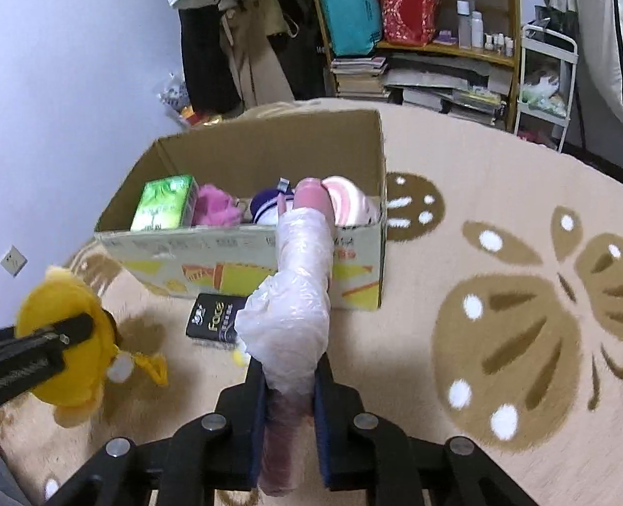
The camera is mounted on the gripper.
Q: Given 48 cm, is the pink-and-white swirl cushion at 348,201 nearer the camera than that?
A. Yes
B. No
A: A. Yes
Q: please estimate depth for the patterned beige rug at 519,325
A. 40.2 cm
B. 22.4 cm
C. 129.8 cm
D. 72.2 cm
A: B. 22.4 cm
Q: I want to know how far the box at 239,249 is from the patterned beige rug at 519,325.
A. 44.0 cm
B. 13.0 cm
C. 24.0 cm
A: C. 24.0 cm
Q: From where the camera stands, is the pink puff at 216,208 or the point at 78,232 closer?
A. the pink puff at 216,208
B. the point at 78,232
A: A. the pink puff at 216,208
Q: What is the depth value of the green pack at 162,203?
A. 13.0 cm
B. 25.3 cm
A: B. 25.3 cm
